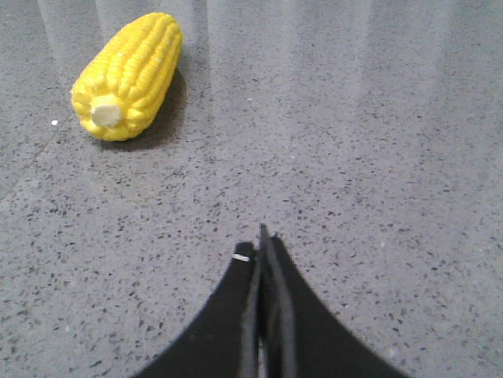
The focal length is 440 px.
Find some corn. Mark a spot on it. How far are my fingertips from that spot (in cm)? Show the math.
Where the fingertips would meet: pixel (264, 274), depth ≈ 11.7 cm
Corn: pixel (118, 92), depth ≈ 24.2 cm
Ahead = object depth - fingertip depth = 24.2 - 11.7 = 12.5 cm
Right of the fingertips ≈ -7.7 cm
Down from the fingertips ≈ -6.6 cm
Total distance = √(ahead² + right² + down²) = √(12.5² + (-7.7)² + (-6.6)²) = 16.1 cm
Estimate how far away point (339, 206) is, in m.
0.22
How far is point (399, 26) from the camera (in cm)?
46.3
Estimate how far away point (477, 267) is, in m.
0.19
